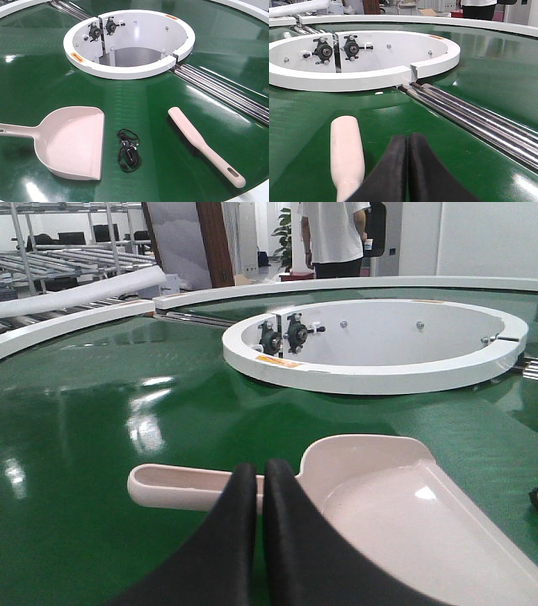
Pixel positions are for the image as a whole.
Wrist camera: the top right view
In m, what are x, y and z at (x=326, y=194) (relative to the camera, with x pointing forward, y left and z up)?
(0.355, 0.095, -0.115)

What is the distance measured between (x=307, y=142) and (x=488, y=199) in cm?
28.6

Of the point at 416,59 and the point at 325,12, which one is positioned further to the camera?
the point at 325,12

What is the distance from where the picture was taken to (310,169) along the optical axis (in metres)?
0.40

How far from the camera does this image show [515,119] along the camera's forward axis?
54.2cm

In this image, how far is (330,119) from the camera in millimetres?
532

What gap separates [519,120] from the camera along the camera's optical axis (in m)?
0.54

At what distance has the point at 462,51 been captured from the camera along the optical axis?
3.390 ft

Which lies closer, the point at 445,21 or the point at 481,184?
the point at 481,184

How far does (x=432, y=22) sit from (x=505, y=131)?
1.26 meters

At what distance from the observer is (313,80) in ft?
2.07

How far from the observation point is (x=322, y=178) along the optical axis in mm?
383

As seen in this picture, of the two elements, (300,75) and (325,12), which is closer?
(300,75)

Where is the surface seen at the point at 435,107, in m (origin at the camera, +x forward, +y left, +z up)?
(0.584, -0.067, -0.015)

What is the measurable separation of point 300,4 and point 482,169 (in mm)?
1939

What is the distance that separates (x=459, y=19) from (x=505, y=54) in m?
0.68

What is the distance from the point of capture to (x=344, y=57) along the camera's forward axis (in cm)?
115.7
